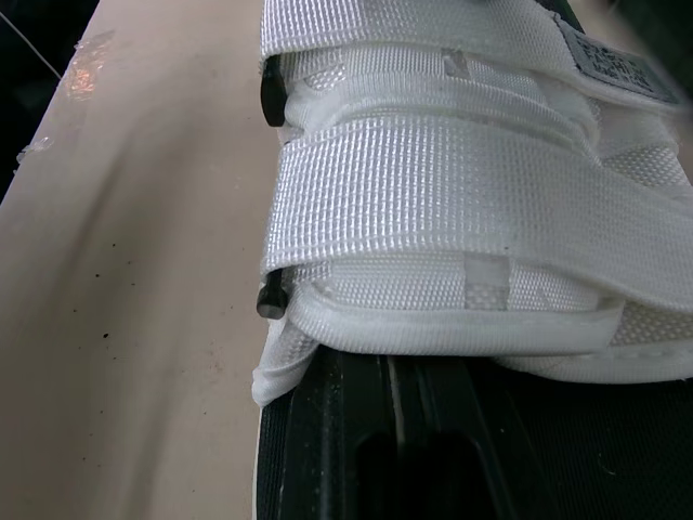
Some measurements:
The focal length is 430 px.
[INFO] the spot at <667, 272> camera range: 7.0 centimetres
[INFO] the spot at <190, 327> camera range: 12.9 centimetres
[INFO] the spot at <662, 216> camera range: 7.4 centimetres
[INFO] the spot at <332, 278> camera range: 6.1 centimetres
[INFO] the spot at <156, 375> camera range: 12.2 centimetres
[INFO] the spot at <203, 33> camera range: 24.3 centimetres
